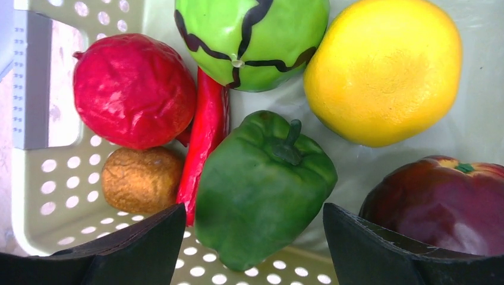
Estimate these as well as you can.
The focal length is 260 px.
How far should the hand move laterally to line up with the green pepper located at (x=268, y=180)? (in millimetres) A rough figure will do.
right by 8
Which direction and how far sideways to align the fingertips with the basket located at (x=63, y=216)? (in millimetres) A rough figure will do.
left by 132
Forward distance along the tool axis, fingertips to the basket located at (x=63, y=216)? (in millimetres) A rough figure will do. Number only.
17
